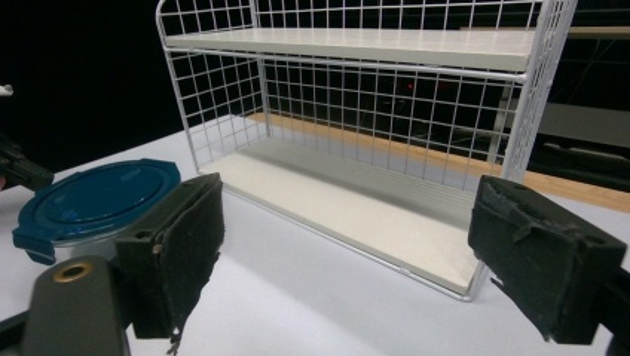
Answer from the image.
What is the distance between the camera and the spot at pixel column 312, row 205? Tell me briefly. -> Around 39.2cm.
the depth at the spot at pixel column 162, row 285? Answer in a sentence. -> Its depth is about 6.7cm.
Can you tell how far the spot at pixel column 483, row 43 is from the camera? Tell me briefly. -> Close to 23.9cm.
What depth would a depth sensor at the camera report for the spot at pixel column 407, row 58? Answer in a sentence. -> Its depth is about 22.3cm.
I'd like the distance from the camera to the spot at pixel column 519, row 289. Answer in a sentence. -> Its depth is about 7.7cm.
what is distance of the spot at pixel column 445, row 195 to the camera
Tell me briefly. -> About 39.7cm from the camera.
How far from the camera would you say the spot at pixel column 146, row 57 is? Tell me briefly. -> 83.2cm, roughly.
